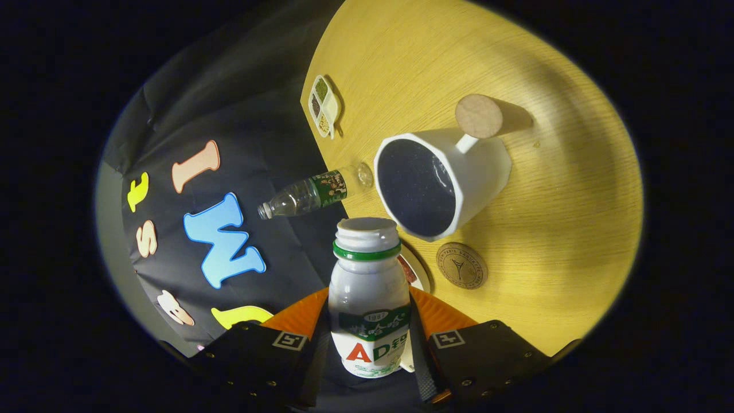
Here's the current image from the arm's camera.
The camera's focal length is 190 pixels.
For my depth test, please say which of the white cup located at 458,178 and the round wooden knob located at 479,116 is the farther object.
[a] the white cup
[b] the round wooden knob

a

Which is farther away in this picture, the small white bottle located at 370,298 or the white plate located at 416,269?
[a] the small white bottle
[b] the white plate

b

What's the depth of the point at 476,178 in this frame?
[a] 5 centimetres
[b] 9 centimetres

b

Would you say the round brown coaster located at 461,265 or the point at 288,324 is farther from the camera?
[a] the point at 288,324
[b] the round brown coaster located at 461,265

b

Please tell me whether the point at 496,264 or the point at 354,159 is farther from the camera.
[a] the point at 496,264
[b] the point at 354,159

b

Tell me the distance from the viewpoint to the point at 499,149.
[a] 7 centimetres
[b] 11 centimetres

b

So how much further back is the point at 229,141 than the point at 425,109, then?
[a] 42 centimetres
[b] 26 centimetres

a

Could you tell me how far apart the point at 496,264 and the round brown coaster located at 461,265 really are?
[a] 5 centimetres
[b] 8 centimetres
[c] 4 centimetres
[d] 12 centimetres

a

